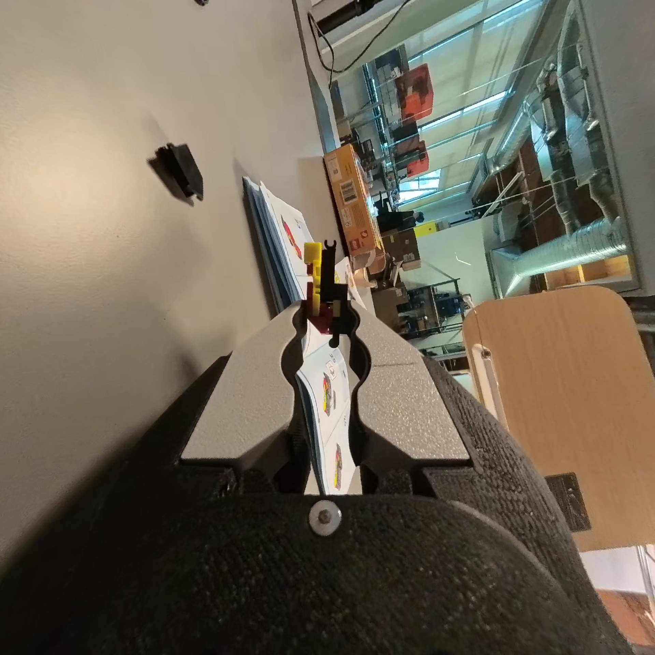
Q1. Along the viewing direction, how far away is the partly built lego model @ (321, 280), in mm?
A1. Around 129 mm.

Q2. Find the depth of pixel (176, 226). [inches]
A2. Around 5.0 in.

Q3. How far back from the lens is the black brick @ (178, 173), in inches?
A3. Around 5.0 in.

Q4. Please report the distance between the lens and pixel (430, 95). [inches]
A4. Around 128.2 in.

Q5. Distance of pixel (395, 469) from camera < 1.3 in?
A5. No.

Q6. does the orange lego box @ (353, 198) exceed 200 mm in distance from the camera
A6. Yes.

